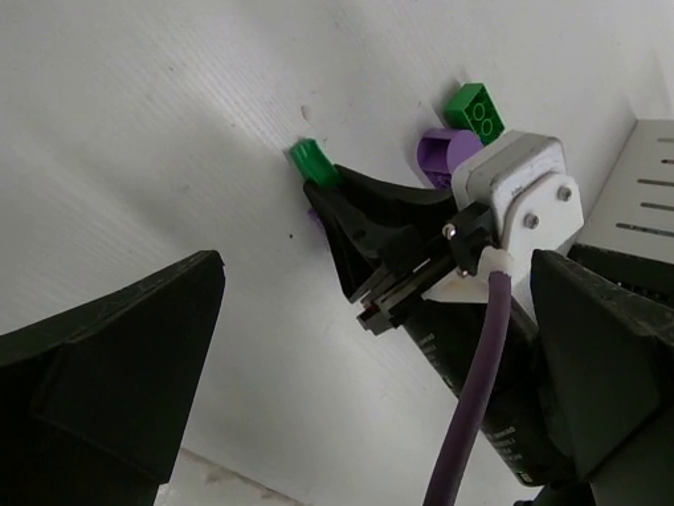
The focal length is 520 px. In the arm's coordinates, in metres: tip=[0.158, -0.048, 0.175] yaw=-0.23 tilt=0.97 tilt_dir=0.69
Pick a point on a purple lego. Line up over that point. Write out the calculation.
Purple lego: at (440, 151)
Spot straight below the gripper: (171, 195)
Error right in the image ≈ 0.186 m
Error up in the image ≈ 0.014 m
Image right, in the arm's axes = (cos(yaw), sin(yaw)) = (cos(-0.23), sin(-0.23)) = (0.974, -0.228)
Image up, in the arm's axes = (-sin(yaw), cos(yaw)) = (0.228, 0.974)
Move = error right × image right + error up × image up = 0.186 × (0.974, -0.228) + 0.014 × (0.228, 0.974) = (0.184, -0.029) m
Goal = tip + move = (0.158, -0.048) + (0.184, -0.029) = (0.342, -0.077) m
Distance to move = √(0.184² + (-0.029)²) = 0.186 m
Lined up to begin with (within 0.02 m)? 0.186 ≥ 0.02, so no
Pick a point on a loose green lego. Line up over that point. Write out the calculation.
Loose green lego: at (476, 111)
Spot straight below the gripper: (171, 195)
Error right in the image ≈ 0.231 m
Error up in the image ≈ 0.043 m
Image right, in the arm's axes = (cos(yaw), sin(yaw)) = (cos(-0.23), sin(-0.23)) = (0.974, -0.228)
Image up, in the arm's axes = (-sin(yaw), cos(yaw)) = (0.228, 0.974)
Move = error right × image right + error up × image up = 0.231 × (0.974, -0.228) + 0.043 × (0.228, 0.974) = (0.235, -0.011) m
Goal = tip + move = (0.158, -0.048) + (0.235, -0.011) = (0.393, -0.059) m
Distance to move = √(0.235² + (-0.011)²) = 0.235 m
Lined up to begin with (within 0.02 m)? 0.235 ≥ 0.02, so no
